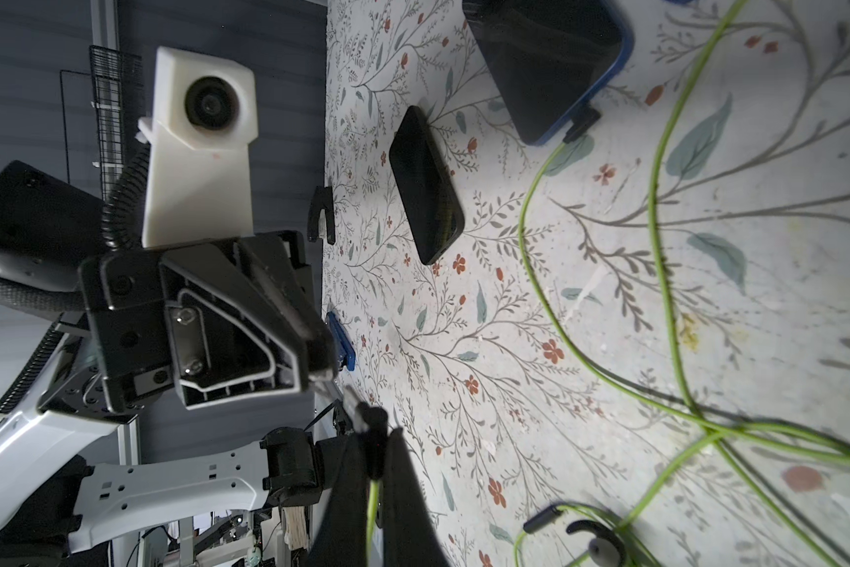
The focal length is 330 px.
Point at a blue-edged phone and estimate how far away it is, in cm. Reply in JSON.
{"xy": [551, 32], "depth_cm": 19.9}
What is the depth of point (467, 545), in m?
0.290
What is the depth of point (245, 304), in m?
0.116
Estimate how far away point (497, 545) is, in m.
0.256
